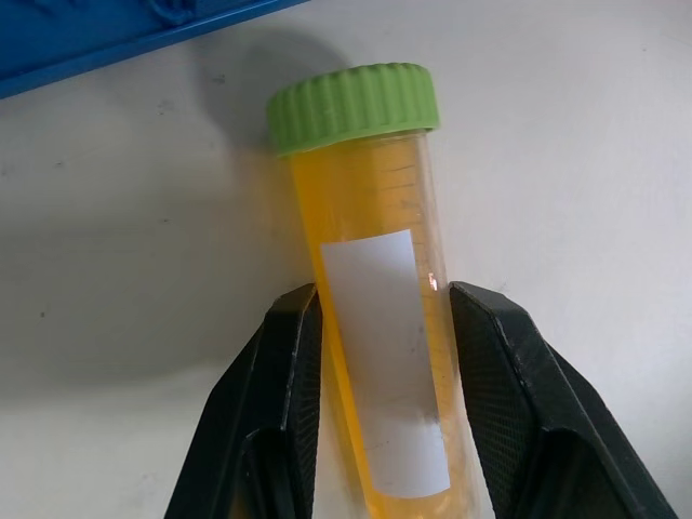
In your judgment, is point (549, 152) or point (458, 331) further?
point (549, 152)

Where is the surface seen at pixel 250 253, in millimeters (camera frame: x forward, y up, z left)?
(98, 2, 22)

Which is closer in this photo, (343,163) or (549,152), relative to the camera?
(343,163)

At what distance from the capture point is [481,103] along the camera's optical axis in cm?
11.7

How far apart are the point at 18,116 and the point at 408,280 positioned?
8.7cm

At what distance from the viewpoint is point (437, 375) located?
9.6 centimetres

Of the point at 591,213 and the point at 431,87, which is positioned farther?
the point at 591,213

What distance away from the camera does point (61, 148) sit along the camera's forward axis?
0.089 m

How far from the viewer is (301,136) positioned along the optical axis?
8.2 cm

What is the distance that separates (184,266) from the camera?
9.7 cm

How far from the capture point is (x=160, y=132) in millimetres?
94

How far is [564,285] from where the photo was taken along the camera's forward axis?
0.434 ft

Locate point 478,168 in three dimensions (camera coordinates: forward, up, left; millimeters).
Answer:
(117, 26, -36)

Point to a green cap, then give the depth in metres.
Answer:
[355, 106], 0.081 metres

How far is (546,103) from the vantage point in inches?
4.94

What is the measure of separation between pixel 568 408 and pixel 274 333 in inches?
1.99

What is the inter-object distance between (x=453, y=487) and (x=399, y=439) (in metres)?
0.021

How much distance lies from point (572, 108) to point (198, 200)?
113 millimetres
